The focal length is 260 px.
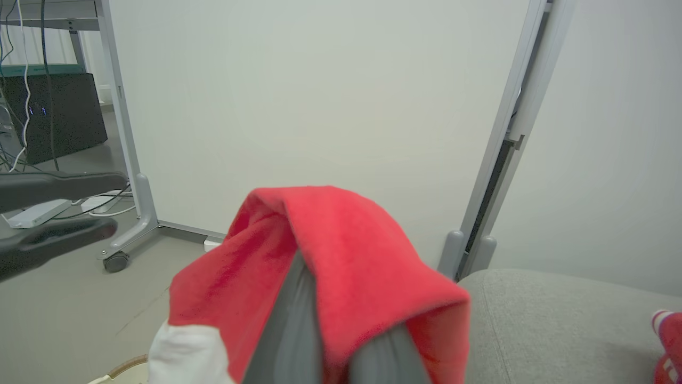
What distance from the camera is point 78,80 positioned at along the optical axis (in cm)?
154.0

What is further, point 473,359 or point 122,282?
point 122,282

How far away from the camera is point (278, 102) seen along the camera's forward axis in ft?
2.069

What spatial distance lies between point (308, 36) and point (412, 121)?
0.293 meters

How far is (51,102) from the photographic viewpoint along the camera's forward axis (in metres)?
1.415

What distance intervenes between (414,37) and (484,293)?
484 mm

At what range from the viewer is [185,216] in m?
0.849

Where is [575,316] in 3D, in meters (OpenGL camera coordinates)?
(0.282, -0.149, -0.294)

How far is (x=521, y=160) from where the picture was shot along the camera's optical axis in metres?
0.572

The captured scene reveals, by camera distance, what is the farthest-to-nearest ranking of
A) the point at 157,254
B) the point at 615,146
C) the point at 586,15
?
the point at 157,254 > the point at 615,146 > the point at 586,15

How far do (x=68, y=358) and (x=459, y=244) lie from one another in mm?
940

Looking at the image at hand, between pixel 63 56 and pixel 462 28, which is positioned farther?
pixel 63 56

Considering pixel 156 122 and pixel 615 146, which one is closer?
pixel 615 146

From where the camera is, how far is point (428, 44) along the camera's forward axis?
51.8cm

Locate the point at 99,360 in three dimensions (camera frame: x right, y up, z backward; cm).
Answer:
(-51.2, -36.4, -52.6)

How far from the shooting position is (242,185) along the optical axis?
0.751 metres

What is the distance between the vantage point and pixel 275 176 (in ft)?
2.354

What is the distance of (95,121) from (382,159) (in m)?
2.131

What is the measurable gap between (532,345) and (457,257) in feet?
1.468

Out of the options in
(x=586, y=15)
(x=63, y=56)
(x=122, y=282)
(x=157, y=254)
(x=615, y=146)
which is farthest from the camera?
(x=63, y=56)

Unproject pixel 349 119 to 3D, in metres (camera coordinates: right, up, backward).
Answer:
(0.026, 0.168, -0.612)

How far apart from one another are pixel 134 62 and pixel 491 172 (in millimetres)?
951

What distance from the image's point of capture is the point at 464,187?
623 mm
